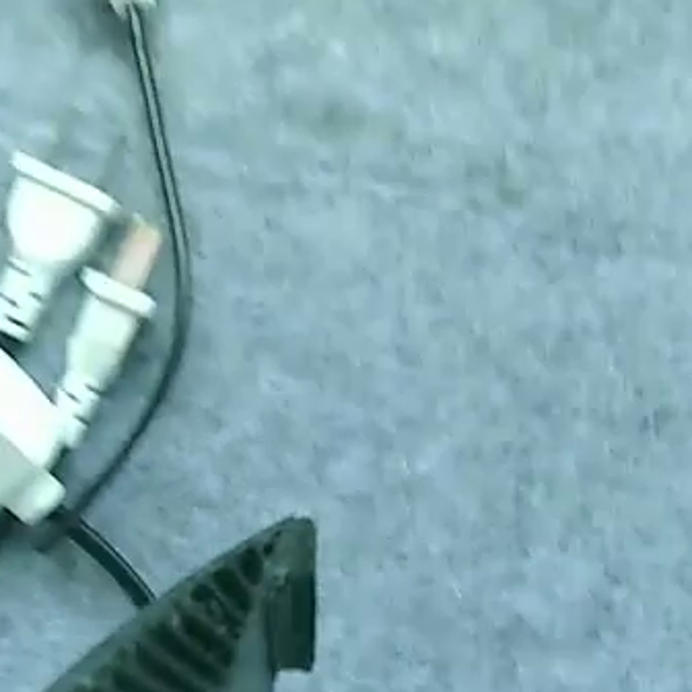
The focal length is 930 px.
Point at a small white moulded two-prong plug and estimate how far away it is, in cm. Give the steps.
Position in the image: (118, 303)
Opposite edges: (90, 421), (134, 222)
Apparent size = sqrt((134 - 90)^2 + (421 - 222)^2) = 204 px
Real size ≈ 4.9 cm
Distance from the camera = focal length * real size / apparent size = 930 * 4.9 / 204 = 22.3 cm
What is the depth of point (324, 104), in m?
0.24
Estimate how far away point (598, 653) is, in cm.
23.2
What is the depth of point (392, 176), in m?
0.24
